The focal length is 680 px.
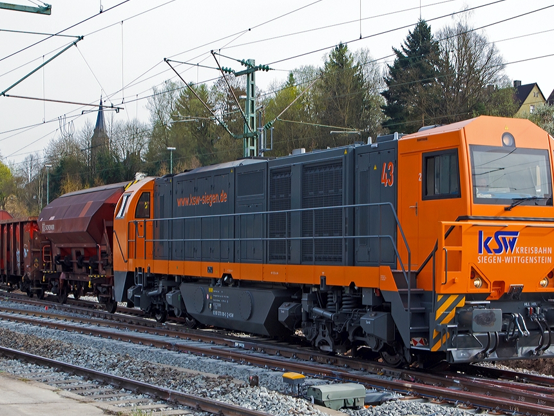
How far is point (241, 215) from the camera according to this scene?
13480mm

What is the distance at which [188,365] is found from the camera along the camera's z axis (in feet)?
37.2

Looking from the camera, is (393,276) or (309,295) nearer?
(393,276)

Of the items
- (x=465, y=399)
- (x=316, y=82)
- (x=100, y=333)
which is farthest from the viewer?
(x=316, y=82)

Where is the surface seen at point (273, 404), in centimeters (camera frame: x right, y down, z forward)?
(-4, 231, 799)

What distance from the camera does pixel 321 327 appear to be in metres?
11.4

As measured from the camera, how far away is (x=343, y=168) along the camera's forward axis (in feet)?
37.4

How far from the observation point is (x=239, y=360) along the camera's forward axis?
11.5m

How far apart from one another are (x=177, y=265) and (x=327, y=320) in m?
5.14

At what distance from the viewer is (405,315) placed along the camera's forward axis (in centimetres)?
947

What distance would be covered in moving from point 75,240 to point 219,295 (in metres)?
8.94

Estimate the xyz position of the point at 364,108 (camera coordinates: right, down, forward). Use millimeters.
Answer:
(6016, -6790, 46856)

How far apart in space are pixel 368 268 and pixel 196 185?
19.5 feet

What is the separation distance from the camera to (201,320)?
14.8 metres

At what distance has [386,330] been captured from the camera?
32.1 ft

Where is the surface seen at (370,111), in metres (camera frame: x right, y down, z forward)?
(6.43, -6.64, 47.02)

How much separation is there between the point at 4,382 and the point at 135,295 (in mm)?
7747

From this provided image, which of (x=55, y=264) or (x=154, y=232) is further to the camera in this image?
(x=55, y=264)

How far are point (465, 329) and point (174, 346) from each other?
19.1 feet

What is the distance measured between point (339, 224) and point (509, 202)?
2.85 meters

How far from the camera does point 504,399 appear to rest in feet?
26.6

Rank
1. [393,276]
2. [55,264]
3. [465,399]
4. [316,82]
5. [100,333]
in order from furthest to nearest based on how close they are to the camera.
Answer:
[316,82], [55,264], [100,333], [393,276], [465,399]

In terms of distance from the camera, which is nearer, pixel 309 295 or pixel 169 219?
pixel 309 295
